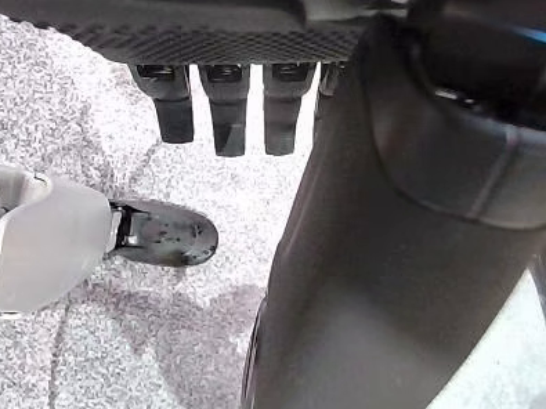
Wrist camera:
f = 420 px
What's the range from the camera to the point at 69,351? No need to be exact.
roughly 0.46 meters
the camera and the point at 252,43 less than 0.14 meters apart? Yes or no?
yes
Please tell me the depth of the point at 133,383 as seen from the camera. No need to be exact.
roughly 0.48 meters
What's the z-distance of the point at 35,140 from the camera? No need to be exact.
roughly 0.46 meters
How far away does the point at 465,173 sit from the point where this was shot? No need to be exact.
roughly 0.05 meters
